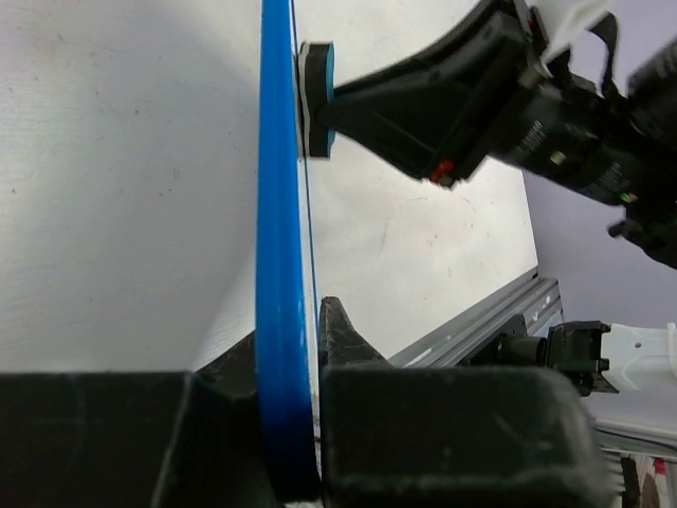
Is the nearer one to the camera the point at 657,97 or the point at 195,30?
the point at 657,97

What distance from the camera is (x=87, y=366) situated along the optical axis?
235 mm

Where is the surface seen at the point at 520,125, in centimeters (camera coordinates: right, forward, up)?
(11.0, 23.9, 7.7)

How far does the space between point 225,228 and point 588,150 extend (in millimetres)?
243

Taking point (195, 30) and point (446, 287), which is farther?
point (446, 287)

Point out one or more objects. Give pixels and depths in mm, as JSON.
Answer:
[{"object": "board", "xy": [277, 243], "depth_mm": 66}]

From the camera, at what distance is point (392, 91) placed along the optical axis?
0.250m

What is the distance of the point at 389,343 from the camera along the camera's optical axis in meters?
0.431

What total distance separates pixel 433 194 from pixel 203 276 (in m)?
0.328

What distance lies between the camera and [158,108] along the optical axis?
0.913ft

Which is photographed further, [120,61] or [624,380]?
[624,380]

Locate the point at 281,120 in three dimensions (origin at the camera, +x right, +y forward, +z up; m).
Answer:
(-0.008, 0.071, 0.024)

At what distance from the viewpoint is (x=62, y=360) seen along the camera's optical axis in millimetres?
227

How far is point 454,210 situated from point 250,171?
0.321 meters

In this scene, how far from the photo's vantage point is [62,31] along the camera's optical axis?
241mm

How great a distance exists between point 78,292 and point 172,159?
106 millimetres

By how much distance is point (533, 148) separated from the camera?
24.9cm

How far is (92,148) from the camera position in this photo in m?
0.247
